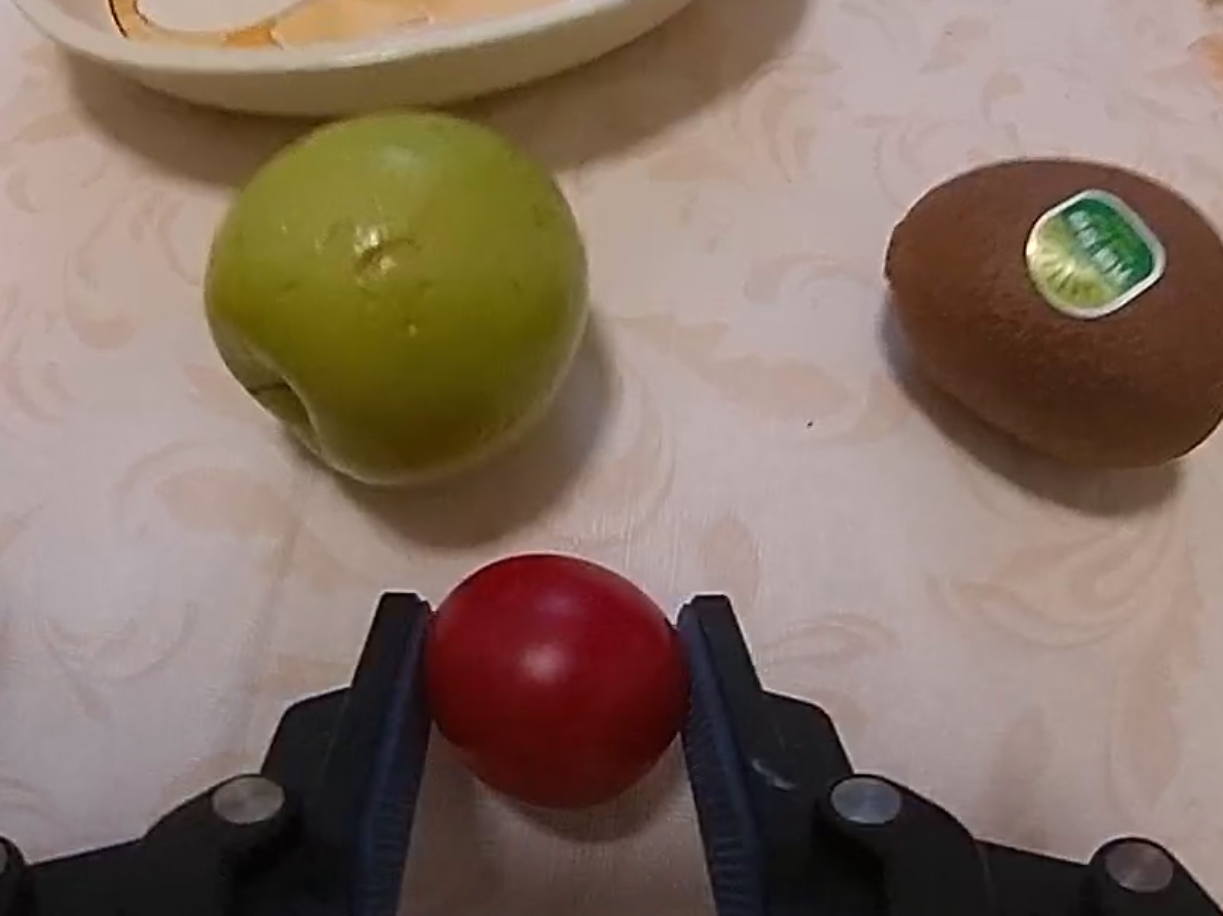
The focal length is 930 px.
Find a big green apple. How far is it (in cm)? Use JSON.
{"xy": [399, 278], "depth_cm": 11.1}
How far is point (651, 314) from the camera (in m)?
0.161
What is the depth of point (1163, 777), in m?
0.117
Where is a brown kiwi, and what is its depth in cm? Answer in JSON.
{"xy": [1130, 387], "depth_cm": 11.7}
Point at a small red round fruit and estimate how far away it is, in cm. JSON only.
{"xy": [559, 685], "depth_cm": 10.4}
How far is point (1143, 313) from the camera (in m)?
0.114
